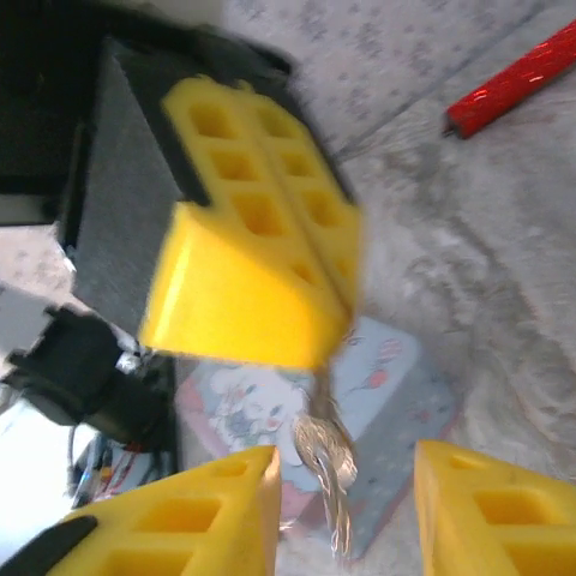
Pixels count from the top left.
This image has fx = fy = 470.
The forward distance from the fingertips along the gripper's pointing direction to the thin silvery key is 1.2 cm.
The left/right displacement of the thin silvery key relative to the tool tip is 0.6 cm left.
